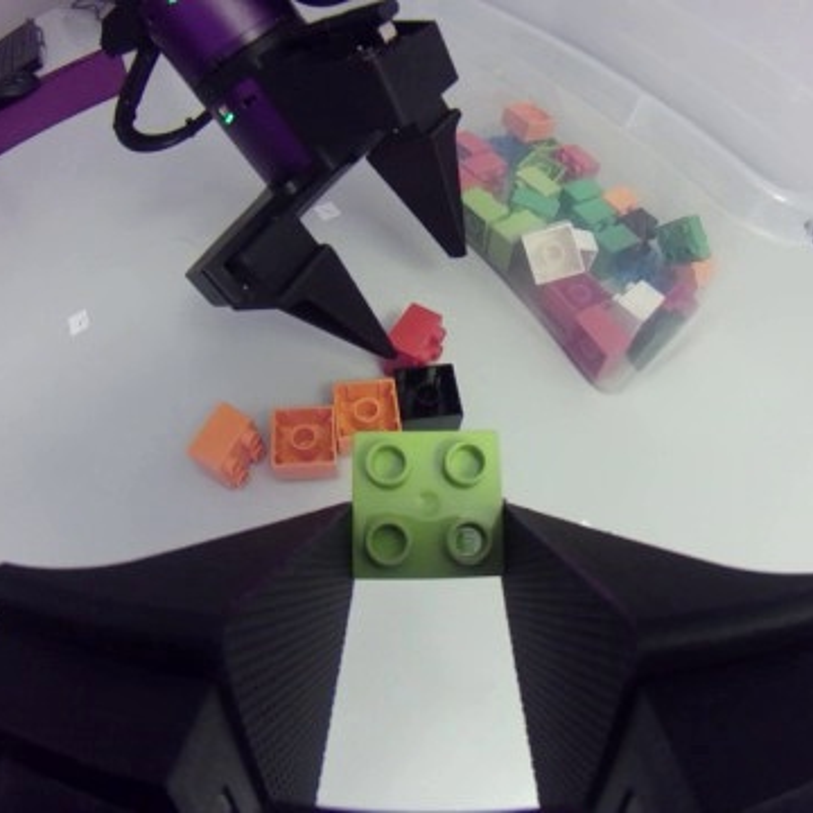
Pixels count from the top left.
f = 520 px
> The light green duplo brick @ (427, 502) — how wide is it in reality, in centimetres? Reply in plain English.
To fit around the light green duplo brick @ (427, 502), the fingers should spread 2.9 cm.
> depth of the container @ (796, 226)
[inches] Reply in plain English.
The distance between the lens and the container @ (796, 226) is 5.5 in.
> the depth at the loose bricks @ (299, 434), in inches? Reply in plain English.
The loose bricks @ (299, 434) lies at roughly 9.7 in from the camera.
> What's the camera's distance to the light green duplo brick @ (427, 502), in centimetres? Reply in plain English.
Seen from the camera, the light green duplo brick @ (427, 502) lies at a depth of 9.9 cm.
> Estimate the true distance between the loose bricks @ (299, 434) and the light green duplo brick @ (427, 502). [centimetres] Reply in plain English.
The actual distance between the loose bricks @ (299, 434) and the light green duplo brick @ (427, 502) is close to 16.2 cm.
